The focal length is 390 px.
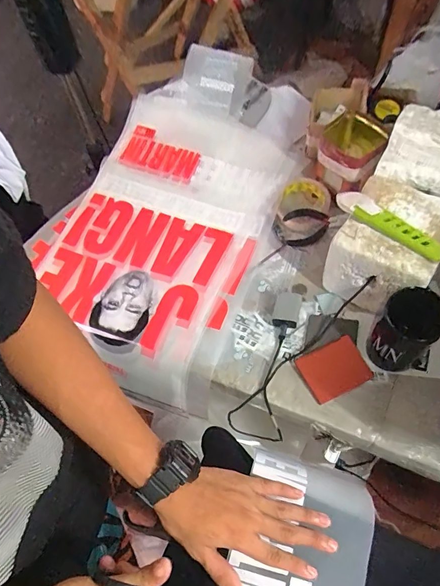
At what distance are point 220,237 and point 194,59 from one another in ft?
1.261

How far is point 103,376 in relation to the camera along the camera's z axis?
35.5cm

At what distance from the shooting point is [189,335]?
2.048 feet

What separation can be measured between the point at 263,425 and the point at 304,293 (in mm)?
292

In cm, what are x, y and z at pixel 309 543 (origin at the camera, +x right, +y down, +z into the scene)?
(8.8, 24.3, 32.7)

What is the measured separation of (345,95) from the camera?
83.7 cm

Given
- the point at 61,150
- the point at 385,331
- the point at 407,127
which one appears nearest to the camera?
the point at 385,331

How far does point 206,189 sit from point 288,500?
0.604m

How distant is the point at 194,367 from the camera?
597 mm

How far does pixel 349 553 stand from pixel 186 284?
471 millimetres

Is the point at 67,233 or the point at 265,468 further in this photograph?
the point at 67,233

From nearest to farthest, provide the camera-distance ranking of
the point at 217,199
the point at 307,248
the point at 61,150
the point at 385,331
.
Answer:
1. the point at 385,331
2. the point at 307,248
3. the point at 217,199
4. the point at 61,150

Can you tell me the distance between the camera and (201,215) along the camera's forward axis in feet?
2.552

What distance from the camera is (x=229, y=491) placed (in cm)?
34.7

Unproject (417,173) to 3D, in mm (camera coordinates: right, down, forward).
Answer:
(291, -155, 645)

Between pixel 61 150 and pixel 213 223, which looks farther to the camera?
pixel 61 150

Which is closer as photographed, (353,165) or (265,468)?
(265,468)

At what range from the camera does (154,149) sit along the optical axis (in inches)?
34.91

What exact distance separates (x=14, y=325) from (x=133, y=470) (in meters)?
0.155

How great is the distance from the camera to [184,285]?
26.70 inches

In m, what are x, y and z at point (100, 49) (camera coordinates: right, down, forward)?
(-0.451, -0.859, 1.897)

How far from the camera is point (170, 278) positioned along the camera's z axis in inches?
27.43

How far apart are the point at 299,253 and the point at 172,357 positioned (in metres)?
0.280
